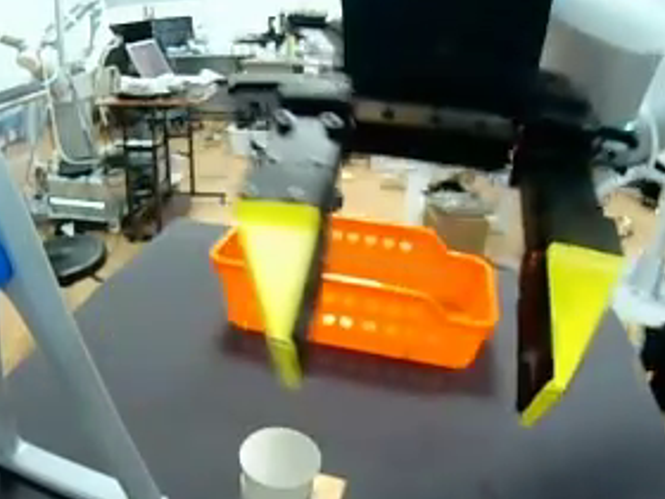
1. Which object, point (65, 272) or point (10, 65), has more distance to the camera?
1. point (65, 272)
2. point (10, 65)
2
2. Which object, point (407, 27) or point (224, 359), has more distance to the camera?
1. point (224, 359)
2. point (407, 27)
1
3. Which object, point (20, 490) or point (485, 367), has more distance to the camera?
1. point (20, 490)
2. point (485, 367)
2
4. dist point (621, 374) to point (485, 367)?
1. 186 millimeters
2. 341 millimeters
3. 1144 millimeters
4. 625 millimeters
1
5. Can you tell how far point (621, 374) is from the camera?
1. 525 millimeters
2. 142 millimeters
3. 273 millimeters
4. 74 millimeters
1
